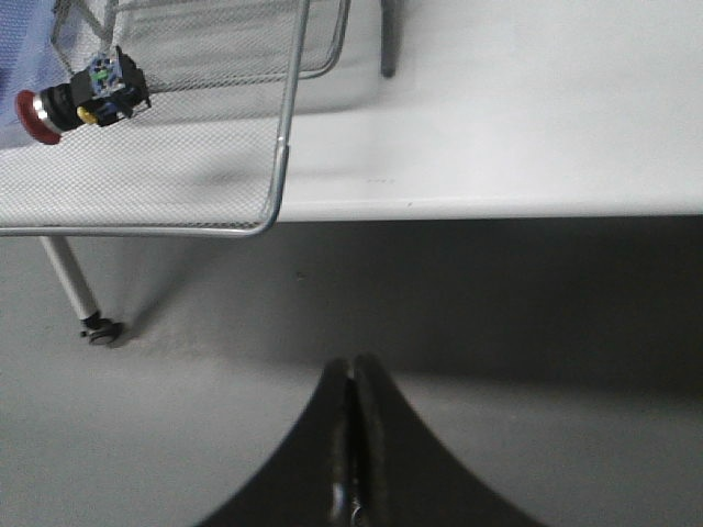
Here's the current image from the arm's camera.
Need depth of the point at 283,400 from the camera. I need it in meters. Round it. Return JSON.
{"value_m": 1.22}

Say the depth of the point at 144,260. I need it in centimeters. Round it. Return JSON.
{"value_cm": 144}

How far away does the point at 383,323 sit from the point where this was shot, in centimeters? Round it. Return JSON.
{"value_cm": 120}

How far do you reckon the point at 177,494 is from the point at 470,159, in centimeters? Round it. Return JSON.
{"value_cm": 113}

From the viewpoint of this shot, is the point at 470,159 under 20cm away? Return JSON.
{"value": false}

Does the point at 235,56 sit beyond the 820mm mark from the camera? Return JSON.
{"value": false}

